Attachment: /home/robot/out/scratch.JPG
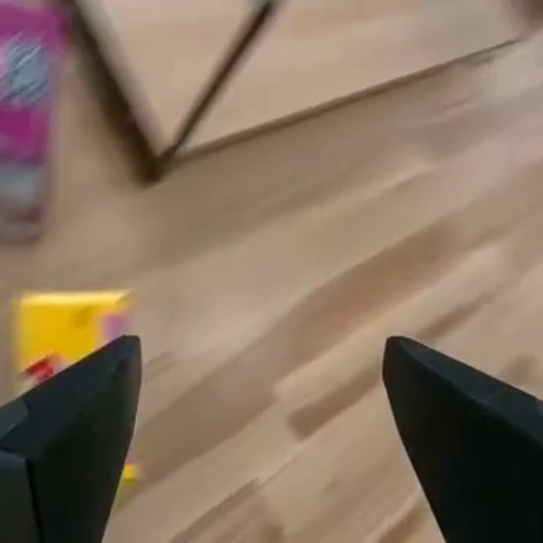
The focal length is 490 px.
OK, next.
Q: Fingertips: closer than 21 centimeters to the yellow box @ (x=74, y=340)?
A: yes
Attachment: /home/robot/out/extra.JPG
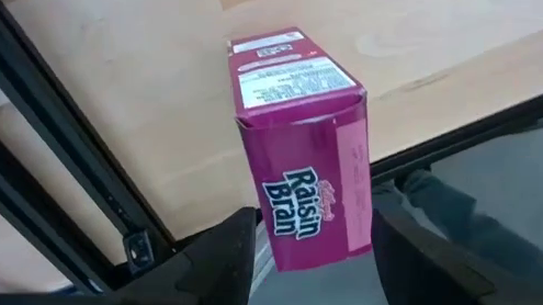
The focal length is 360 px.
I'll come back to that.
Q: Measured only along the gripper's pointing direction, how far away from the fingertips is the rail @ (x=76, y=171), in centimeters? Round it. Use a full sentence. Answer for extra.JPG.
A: In the gripper's forward direction, the gap from the tips to the rail @ (x=76, y=171) measures 12 centimeters.
